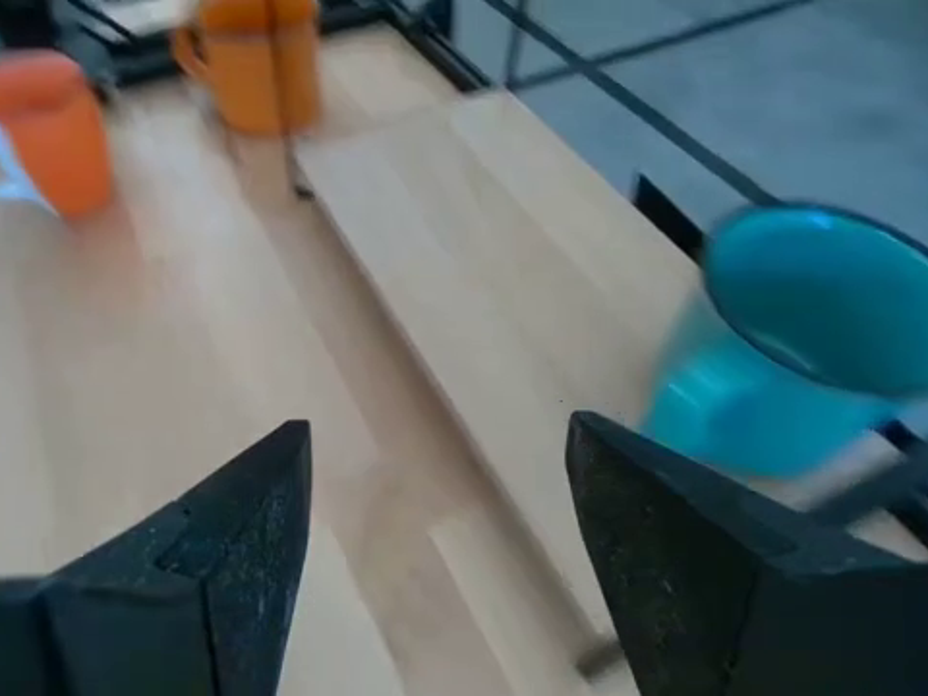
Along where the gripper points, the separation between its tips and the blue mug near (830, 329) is 204 mm.
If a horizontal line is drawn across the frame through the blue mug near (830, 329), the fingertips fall below it.
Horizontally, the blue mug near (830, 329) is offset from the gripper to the right.
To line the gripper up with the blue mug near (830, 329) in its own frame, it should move 220 mm right and 46 mm down.
